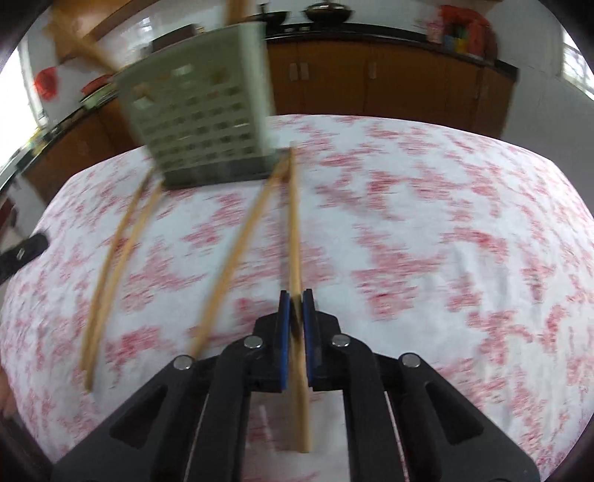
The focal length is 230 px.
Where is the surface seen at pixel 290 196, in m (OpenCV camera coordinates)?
(-0.005, -0.037, 0.185)

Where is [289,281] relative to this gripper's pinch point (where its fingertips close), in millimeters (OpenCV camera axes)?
(-5, -12, 9)

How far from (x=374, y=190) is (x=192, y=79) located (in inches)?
6.85

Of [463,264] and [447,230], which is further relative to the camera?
[447,230]

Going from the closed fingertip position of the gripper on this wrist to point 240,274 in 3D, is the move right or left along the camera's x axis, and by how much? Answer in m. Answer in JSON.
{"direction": "left", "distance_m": 0.037}

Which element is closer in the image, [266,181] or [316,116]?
[266,181]

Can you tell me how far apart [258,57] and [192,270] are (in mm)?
170

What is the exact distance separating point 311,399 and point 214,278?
0.096 meters

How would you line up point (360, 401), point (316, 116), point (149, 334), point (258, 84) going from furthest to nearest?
point (316, 116) > point (258, 84) > point (149, 334) > point (360, 401)

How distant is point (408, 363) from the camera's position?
6.3 centimetres

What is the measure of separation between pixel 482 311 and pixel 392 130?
0.247 m

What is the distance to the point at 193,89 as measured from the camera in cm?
13.3

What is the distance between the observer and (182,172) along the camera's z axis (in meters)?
0.201

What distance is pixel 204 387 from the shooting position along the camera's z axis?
6.4cm

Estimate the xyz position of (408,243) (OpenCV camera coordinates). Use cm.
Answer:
(8.0, 0.1, 14.8)

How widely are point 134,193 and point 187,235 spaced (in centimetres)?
13.6

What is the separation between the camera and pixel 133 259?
0.160 metres

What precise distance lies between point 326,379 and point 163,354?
4.16 inches

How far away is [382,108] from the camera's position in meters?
1.121

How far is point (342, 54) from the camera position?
2.892ft

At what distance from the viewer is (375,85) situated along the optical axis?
1.010 metres

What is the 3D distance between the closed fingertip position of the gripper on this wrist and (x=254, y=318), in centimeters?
2.7

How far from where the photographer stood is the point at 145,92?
0.125 meters

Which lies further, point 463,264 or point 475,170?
point 475,170

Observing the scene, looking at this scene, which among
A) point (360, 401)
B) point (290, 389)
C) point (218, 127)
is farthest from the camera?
point (218, 127)

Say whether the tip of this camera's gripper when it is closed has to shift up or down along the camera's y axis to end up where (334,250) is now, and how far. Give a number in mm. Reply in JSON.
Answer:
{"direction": "up", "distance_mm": 31}

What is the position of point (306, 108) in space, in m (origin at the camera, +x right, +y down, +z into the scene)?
(0.059, -0.777, 1.166)
